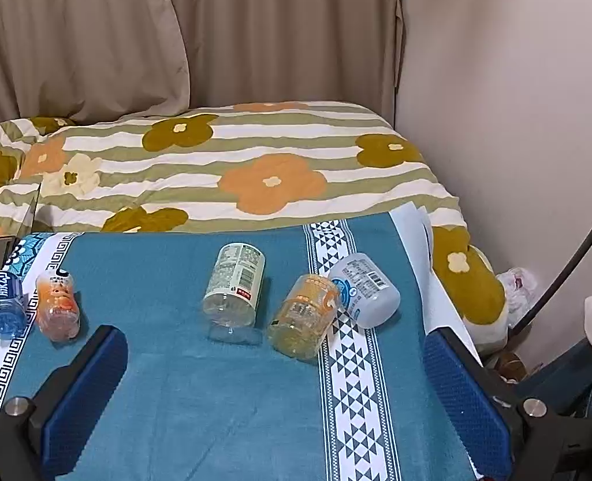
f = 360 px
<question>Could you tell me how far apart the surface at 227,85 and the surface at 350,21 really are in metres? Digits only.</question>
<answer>0.611</answer>
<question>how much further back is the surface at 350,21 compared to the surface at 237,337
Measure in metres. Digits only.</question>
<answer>0.899</answer>
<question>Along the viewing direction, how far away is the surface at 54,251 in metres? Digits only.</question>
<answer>0.493</answer>
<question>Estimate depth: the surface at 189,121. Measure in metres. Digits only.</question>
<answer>1.197</answer>
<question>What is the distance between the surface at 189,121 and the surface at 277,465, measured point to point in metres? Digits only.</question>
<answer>1.174</answer>
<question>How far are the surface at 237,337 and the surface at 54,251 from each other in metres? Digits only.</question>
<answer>0.359</answer>
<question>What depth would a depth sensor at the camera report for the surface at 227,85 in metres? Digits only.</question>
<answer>1.415</answer>
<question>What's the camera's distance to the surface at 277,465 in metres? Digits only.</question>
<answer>0.290</answer>
